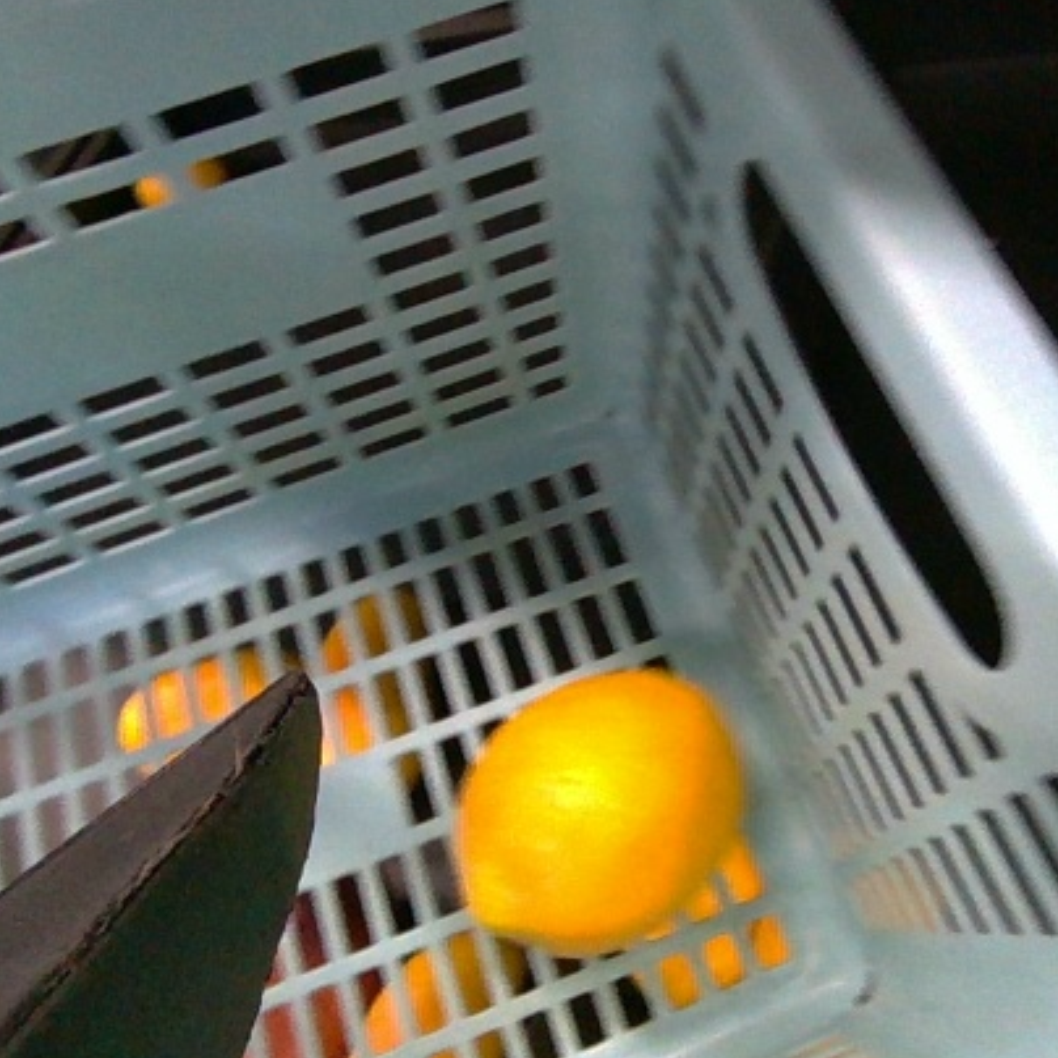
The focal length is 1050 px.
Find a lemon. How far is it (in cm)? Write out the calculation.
Location: (601, 805)
Endpoints: (457, 850), (741, 779)
Size in pixels = √((741 - 457)² + (850 - 779)²) = 293 px
True size ≈ 7.8 cm
Distance from the camera = focal length × true size / size in pixels = 1050 × 7.8 / 293 = 28.0 cm
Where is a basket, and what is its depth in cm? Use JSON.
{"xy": [501, 352], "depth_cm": 31.4}
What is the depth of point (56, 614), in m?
0.333
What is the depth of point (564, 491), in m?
0.351
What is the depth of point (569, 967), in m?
0.302
